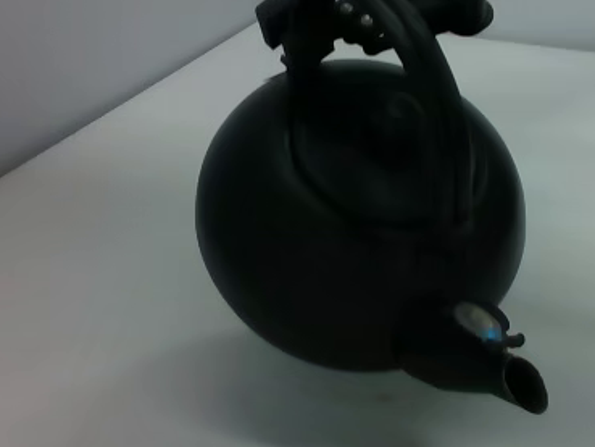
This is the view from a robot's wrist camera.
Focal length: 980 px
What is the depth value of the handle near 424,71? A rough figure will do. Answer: 327 millimeters
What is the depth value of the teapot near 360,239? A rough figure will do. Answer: 344 millimeters
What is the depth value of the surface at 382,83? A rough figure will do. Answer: 370 millimeters
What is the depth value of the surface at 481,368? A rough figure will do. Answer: 318 millimeters
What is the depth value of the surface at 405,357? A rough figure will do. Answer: 344 millimeters
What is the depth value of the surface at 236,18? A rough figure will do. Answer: 885 millimeters
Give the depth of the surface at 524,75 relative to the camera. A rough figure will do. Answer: 790 millimeters
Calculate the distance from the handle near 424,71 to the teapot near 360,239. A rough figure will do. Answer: 62 millimeters
